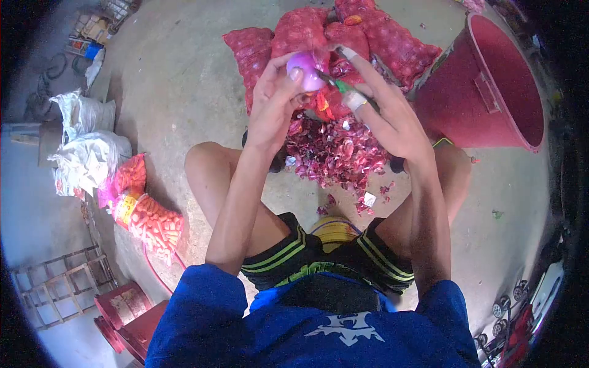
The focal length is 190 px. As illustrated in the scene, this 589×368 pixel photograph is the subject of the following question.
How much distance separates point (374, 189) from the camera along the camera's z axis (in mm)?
754

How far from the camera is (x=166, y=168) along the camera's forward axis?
0.95 metres

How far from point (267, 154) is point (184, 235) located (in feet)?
3.14

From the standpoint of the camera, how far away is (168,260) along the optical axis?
86.9 centimetres

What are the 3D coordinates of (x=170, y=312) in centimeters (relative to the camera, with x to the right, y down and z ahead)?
(-18.0, 19.8, 20.0)

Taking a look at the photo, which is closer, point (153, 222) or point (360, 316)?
point (360, 316)

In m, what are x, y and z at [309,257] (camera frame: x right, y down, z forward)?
(0.058, 0.191, 0.467)

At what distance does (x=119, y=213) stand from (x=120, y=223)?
0.288ft

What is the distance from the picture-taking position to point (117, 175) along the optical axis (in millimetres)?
801

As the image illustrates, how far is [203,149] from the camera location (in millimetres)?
342

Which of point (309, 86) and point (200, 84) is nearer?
point (309, 86)

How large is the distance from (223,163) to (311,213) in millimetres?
564

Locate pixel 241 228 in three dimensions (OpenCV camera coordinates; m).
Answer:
(-0.076, 0.073, 0.301)

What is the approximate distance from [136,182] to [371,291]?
121.8 cm

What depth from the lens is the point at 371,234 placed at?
41.8 centimetres

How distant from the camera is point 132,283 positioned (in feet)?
3.90

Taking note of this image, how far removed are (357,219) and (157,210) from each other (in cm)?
102.8

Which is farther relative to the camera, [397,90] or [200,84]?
[200,84]

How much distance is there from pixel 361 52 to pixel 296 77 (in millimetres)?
714

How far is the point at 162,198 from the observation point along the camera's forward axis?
3.289ft

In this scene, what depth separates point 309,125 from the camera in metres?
0.77
